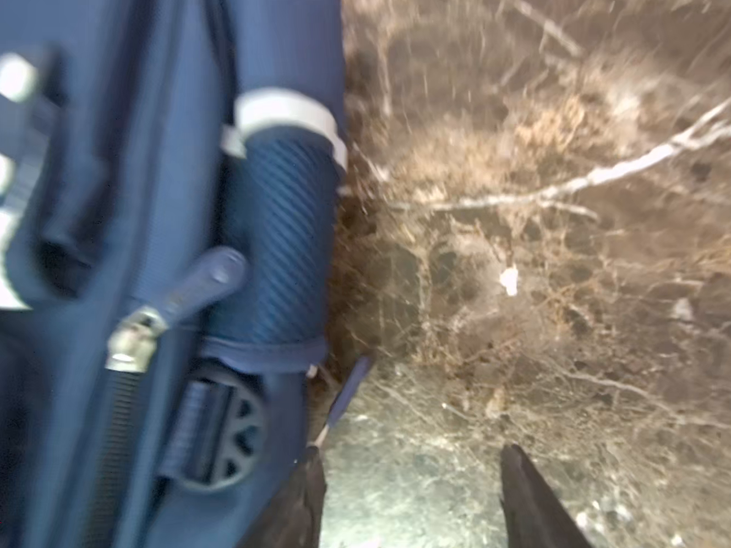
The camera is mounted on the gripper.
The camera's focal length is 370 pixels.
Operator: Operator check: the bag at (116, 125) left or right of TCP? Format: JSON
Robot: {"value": "left"}
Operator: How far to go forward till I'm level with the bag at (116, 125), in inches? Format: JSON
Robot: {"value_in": 2.1}
